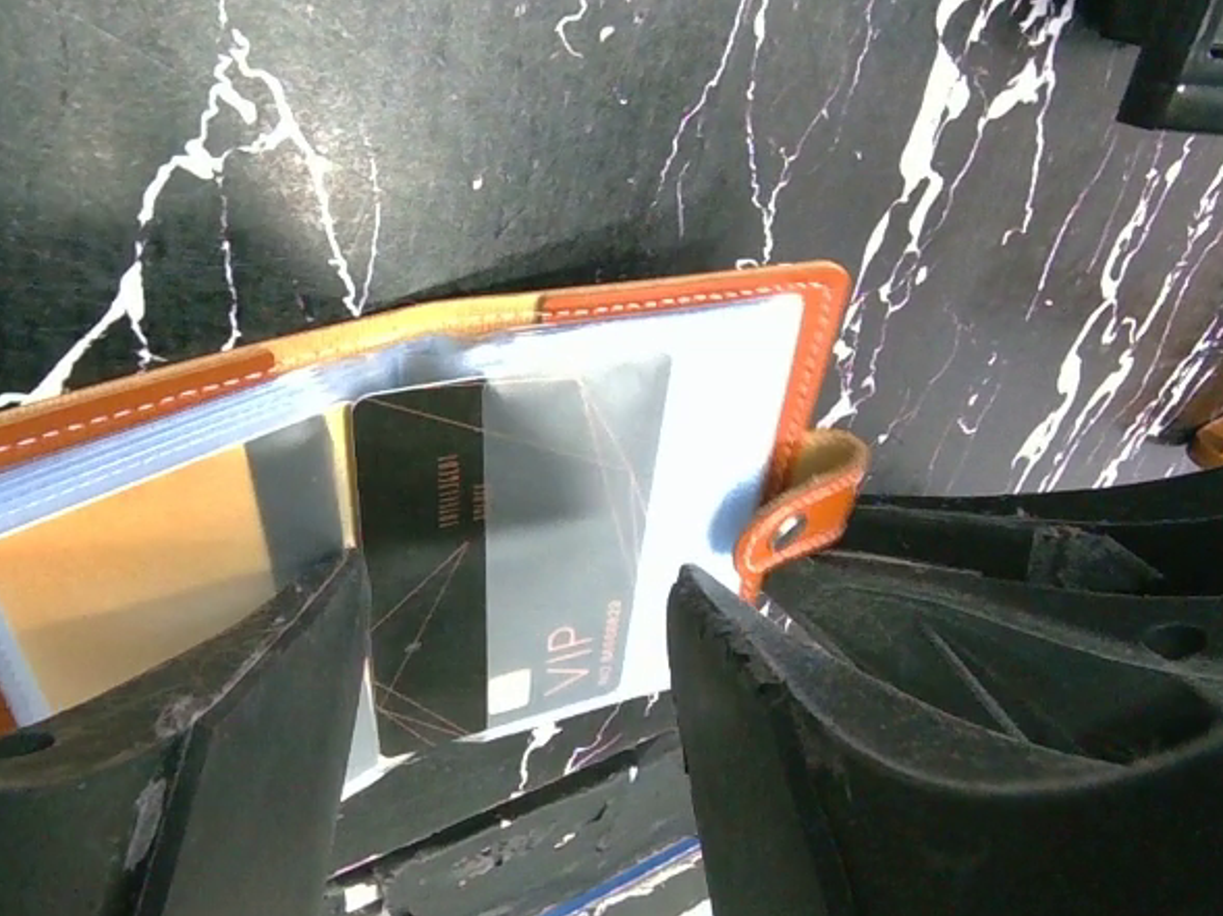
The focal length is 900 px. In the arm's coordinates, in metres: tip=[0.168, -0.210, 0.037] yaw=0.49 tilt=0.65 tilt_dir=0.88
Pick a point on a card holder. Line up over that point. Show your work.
Card holder: at (65, 534)
Spot straight below the gripper: (482, 545)
Gap right in the picture ≈ -0.060 m
Gap up in the picture ≈ 0.028 m
Picture right, in the arm's axes = (cos(yaw), sin(yaw)) = (cos(0.49), sin(0.49)) = (0.882, 0.471)
Picture up, in the arm's axes = (-sin(yaw), cos(yaw)) = (-0.471, 0.882)
Move = gap right · picture right + gap up · picture up = -0.060 · (0.882, 0.471) + 0.028 · (-0.471, 0.882) = (-0.066, -0.004) m
New position = tip + move = (0.168, -0.210) + (-0.066, -0.004) = (0.102, -0.214) m
Distance to move = √((-0.066)² + (-0.004)²) = 0.066 m
Lined up before the move (within 0.02 m)? 0.066 ≥ 0.02, so no
